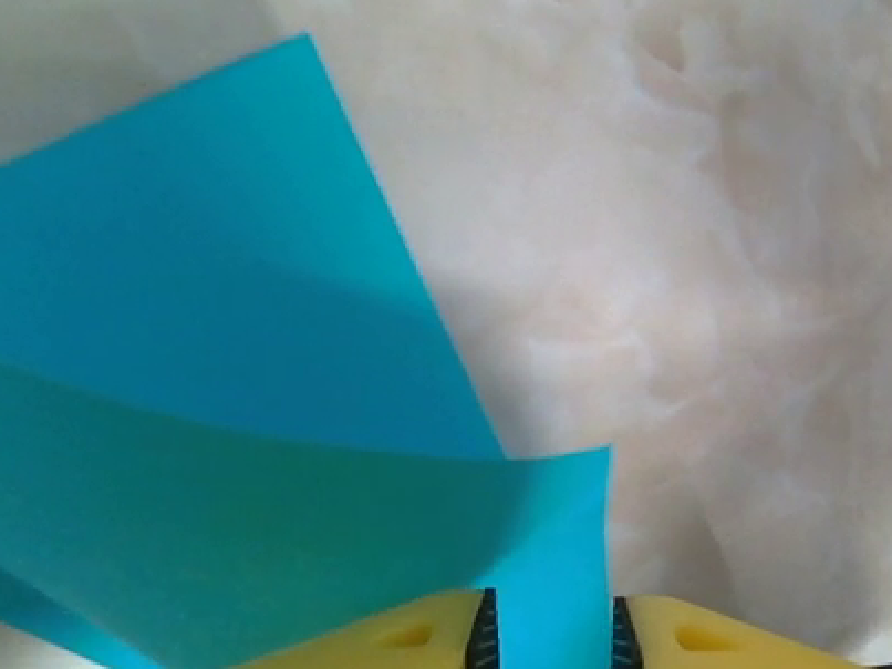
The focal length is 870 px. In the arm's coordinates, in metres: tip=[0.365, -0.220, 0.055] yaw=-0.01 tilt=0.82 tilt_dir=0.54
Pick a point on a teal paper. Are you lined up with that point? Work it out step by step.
Teal paper: at (218, 548)
Going straight down, the gripper lands at: (370, 545)
Gap right in the picture ≈ -0.021 m
Gap up in the picture ≈ 0.004 m
Picture right, in the arm's axes = (cos(yaw), sin(yaw)) = (cos(-0.01), sin(-0.01)) = (1.000, -0.010)
Picture up, in the arm's axes = (-sin(yaw), cos(yaw)) = (0.010, 1.000)
Move = gap right * picture right + gap up * picture up = -0.021 * (1.000, -0.010) + 0.004 * (0.010, 1.000) = (-0.021, 0.004) m
New position = tip + move = (0.365, -0.220) + (-0.021, 0.004) = (0.344, -0.216) m
Distance to move = sqrt((-0.021)^2 + 0.004^2) = 0.021 m
Lined up (within 0.02 m)? 0.021 >= 0.02, so no
